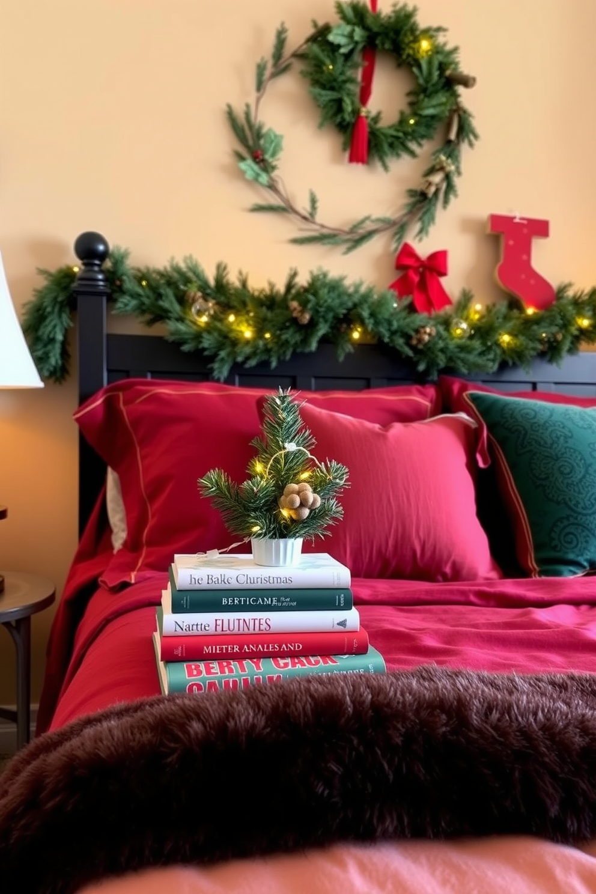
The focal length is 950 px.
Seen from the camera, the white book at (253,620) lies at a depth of 1.18 m.
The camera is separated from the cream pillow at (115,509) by 1.91 m.
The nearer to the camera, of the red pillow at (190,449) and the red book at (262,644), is the red book.
